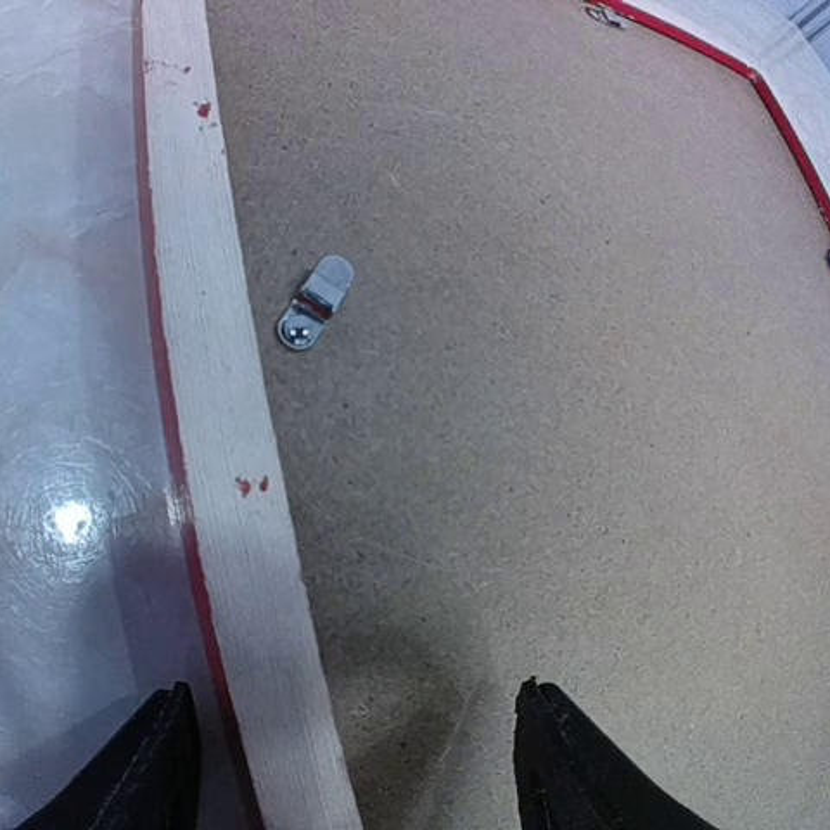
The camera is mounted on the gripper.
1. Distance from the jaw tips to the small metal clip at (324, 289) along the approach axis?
~2.3 inches
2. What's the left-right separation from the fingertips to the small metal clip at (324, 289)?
left by 0.2 inches
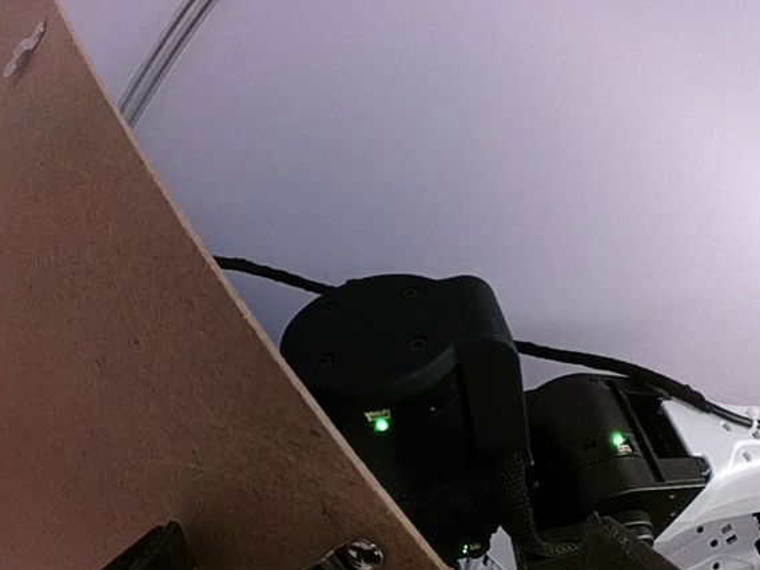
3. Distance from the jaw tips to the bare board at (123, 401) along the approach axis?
~0.6 inches
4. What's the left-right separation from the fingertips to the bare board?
left by 2.3 inches
